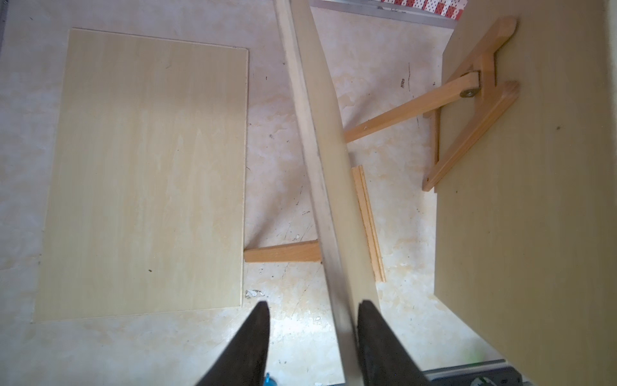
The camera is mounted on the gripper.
The spot at pixel (x=141, y=289) sits 34.7 cm from the camera.
By my estimate, the spot at pixel (x=434, y=130) is 43.8 cm from the camera.
The distance from the camera to the spot at pixel (x=502, y=131) is 23.0 cm.
